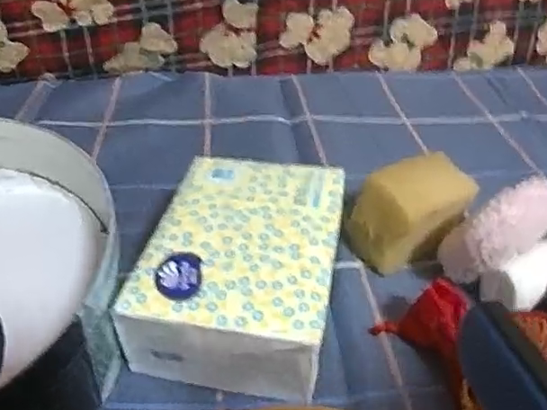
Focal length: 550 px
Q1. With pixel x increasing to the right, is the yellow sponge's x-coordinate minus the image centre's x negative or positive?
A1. positive

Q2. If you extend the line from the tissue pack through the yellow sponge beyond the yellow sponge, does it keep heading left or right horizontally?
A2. right

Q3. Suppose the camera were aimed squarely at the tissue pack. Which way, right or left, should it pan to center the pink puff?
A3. right

